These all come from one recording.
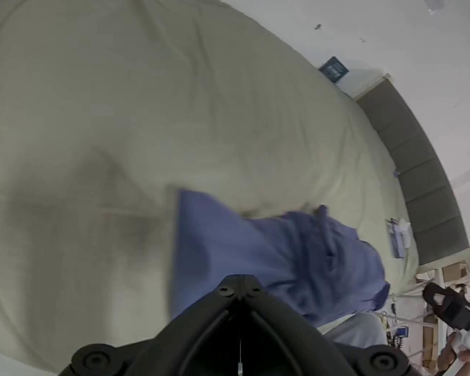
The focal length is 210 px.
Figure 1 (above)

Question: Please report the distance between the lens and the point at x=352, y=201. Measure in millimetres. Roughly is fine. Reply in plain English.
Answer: The point at x=352, y=201 sits about 422 mm away.

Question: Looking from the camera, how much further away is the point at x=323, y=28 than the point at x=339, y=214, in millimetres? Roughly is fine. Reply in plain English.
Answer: Around 467 mm, I think.

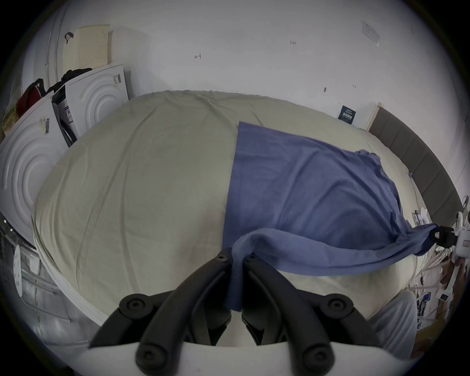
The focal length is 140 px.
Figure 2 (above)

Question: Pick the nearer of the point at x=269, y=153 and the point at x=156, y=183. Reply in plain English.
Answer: Going with the point at x=156, y=183.

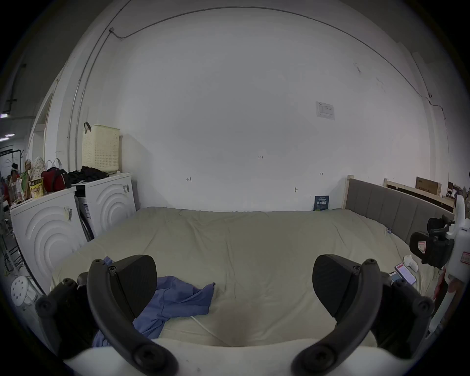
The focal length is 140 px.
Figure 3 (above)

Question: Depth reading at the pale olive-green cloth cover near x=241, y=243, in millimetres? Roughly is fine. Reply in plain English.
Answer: Roughly 691 mm.

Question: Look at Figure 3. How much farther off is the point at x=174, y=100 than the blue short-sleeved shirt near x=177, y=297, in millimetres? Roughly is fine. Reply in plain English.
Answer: The point at x=174, y=100 is farther by 755 mm.

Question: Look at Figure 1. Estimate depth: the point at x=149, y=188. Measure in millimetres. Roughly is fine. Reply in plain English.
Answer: Roughly 195 mm.

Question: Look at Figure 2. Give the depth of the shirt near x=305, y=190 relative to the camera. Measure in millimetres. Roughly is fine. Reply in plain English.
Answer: Close to 257 mm.

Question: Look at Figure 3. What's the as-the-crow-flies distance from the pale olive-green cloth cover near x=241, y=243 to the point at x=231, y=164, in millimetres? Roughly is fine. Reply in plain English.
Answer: Around 708 mm.

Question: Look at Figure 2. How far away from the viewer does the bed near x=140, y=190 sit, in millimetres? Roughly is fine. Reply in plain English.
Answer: Maybe 226 mm.

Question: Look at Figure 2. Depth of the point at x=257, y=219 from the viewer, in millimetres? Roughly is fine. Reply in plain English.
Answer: Looks like 213 mm.

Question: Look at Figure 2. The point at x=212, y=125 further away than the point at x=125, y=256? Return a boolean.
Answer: true

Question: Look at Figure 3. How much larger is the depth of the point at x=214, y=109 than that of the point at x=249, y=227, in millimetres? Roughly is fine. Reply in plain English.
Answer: 214 mm behind.

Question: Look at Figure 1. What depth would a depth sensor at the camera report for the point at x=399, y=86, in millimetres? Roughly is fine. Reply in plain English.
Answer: Close to 1094 mm.

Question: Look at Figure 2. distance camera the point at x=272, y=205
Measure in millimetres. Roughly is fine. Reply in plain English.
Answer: Somewhere near 230 mm.

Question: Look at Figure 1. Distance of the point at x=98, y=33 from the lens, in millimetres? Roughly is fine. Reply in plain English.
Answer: Looks like 219 mm.

